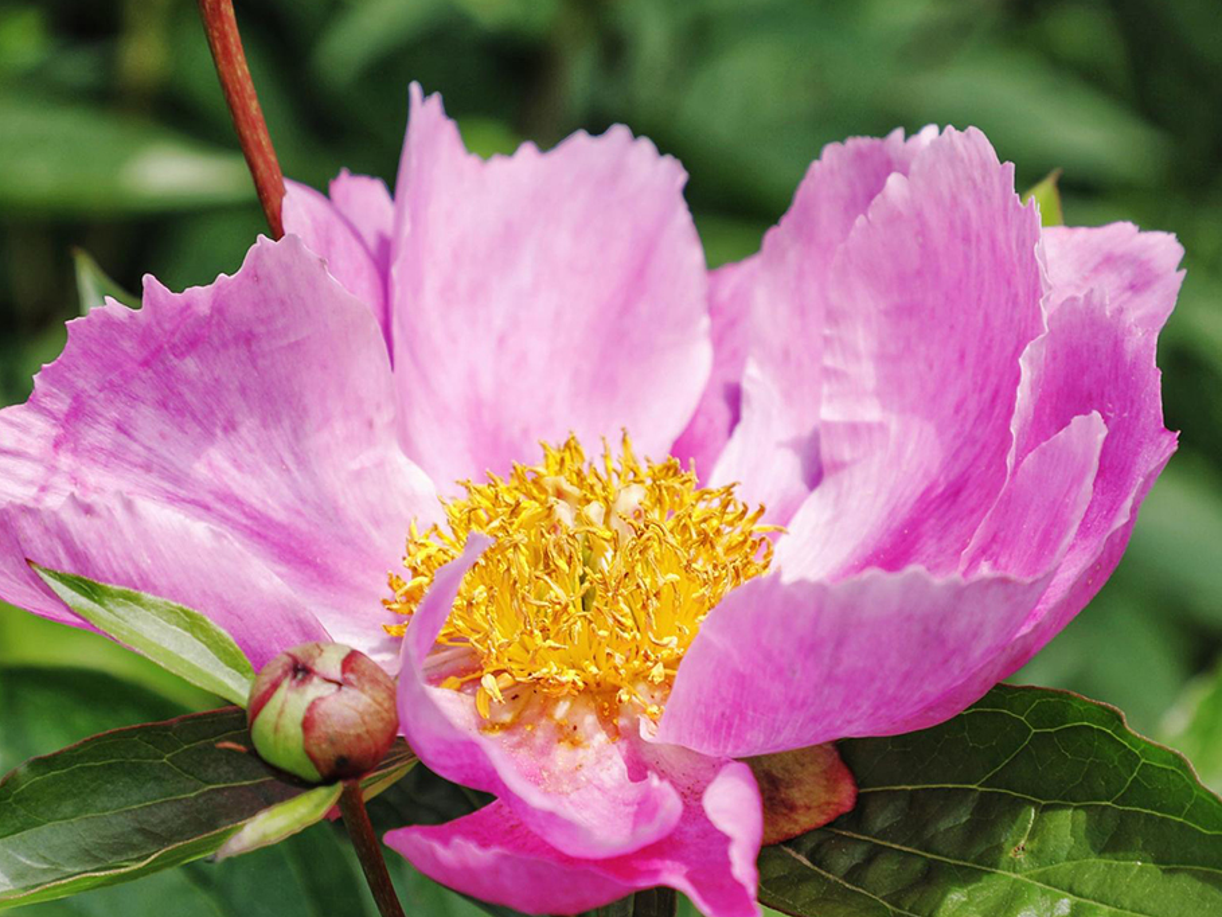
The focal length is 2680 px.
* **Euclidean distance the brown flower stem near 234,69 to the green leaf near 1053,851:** 0.088 meters
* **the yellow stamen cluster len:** 0.038 meters
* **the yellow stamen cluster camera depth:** 0.259 meters
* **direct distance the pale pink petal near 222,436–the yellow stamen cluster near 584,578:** 0.041 meters
